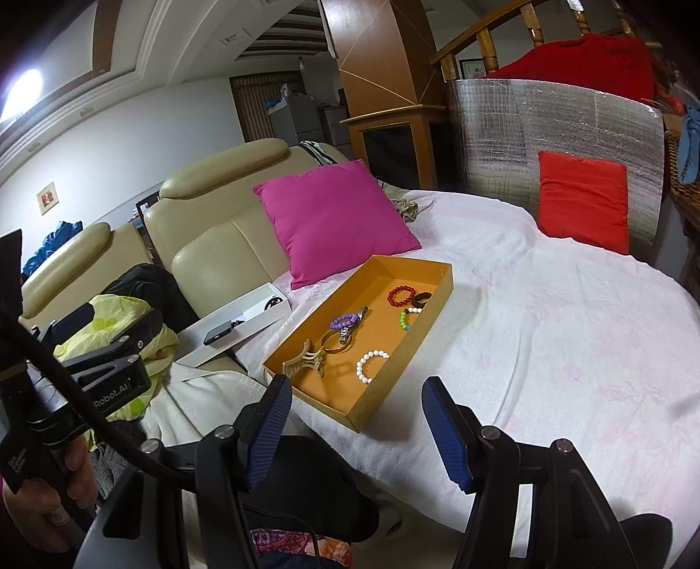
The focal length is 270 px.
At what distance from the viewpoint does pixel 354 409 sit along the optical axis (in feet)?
1.11

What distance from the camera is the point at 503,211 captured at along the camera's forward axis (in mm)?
741

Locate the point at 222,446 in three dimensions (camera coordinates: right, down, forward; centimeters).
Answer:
(-4.4, 4.6, 7.3)

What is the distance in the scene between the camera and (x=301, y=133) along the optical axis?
370.9 centimetres

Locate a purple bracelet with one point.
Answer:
(342, 321)

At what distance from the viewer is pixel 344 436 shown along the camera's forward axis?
402mm

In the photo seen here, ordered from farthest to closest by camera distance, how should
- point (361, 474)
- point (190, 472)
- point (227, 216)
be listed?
point (227, 216) → point (361, 474) → point (190, 472)

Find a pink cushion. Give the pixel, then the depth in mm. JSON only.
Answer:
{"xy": [337, 219], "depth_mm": 703}

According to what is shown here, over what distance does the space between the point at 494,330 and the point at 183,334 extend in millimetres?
738

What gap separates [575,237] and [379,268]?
0.73 meters

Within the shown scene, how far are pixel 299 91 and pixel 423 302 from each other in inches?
205.76

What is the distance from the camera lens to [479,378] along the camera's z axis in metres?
0.37

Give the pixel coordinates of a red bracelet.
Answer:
(400, 296)

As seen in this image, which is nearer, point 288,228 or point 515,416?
point 515,416

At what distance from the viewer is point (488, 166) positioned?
3.282ft

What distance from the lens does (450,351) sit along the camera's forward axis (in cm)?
42.8

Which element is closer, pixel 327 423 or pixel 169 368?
pixel 327 423

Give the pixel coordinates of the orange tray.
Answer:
(431, 289)

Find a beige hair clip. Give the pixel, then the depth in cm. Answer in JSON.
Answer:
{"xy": [302, 363], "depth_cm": 44.1}

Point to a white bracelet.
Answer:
[370,367]

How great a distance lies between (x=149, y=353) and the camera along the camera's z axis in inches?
17.01

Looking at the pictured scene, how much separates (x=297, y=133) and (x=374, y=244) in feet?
13.42

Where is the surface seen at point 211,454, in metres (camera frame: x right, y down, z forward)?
(-0.046, 0.047, 0.068)
